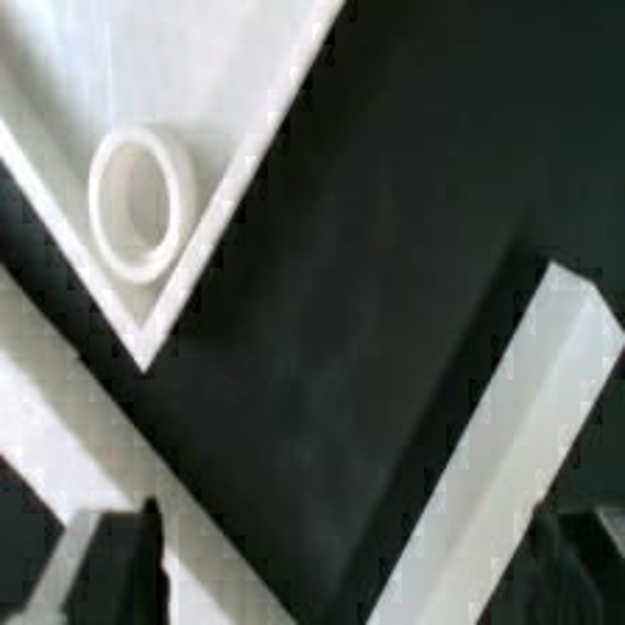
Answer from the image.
What distance is pixel (319, 525) from the camera at?
A: 206 millimetres
B: 32 millimetres
C: 60 millimetres
D: 111 millimetres
A: 206 millimetres
Tell me the distance from the camera to pixel (470, 235).
A: 193 millimetres
B: 321 millimetres
A: 193 millimetres
Is pixel (456, 366) at less than 100 millimetres from the camera?
A: No
B: Yes
A: No
the depth at pixel (238, 57)?
A: 99 millimetres
B: 32 millimetres
C: 176 millimetres
D: 56 millimetres
C: 176 millimetres
At what distance from the camera does pixel (495, 57) appear?
A: 100 millimetres
B: 185 millimetres
B: 185 millimetres
